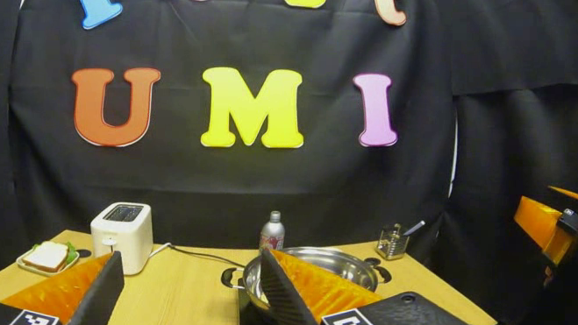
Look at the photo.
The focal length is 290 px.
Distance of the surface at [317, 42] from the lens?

roughly 0.962 m

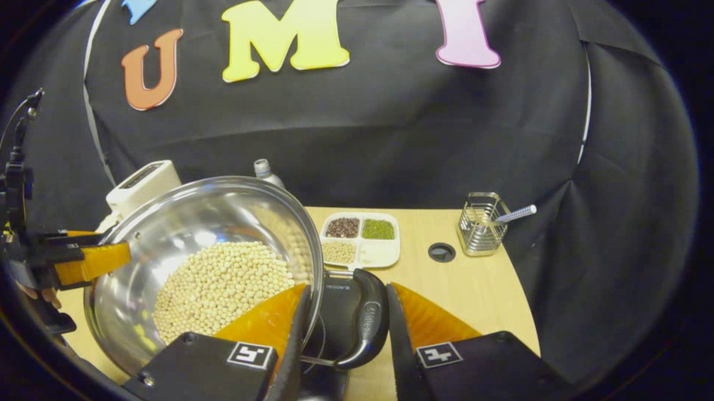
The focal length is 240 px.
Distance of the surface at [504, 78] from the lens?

roughly 0.447 m

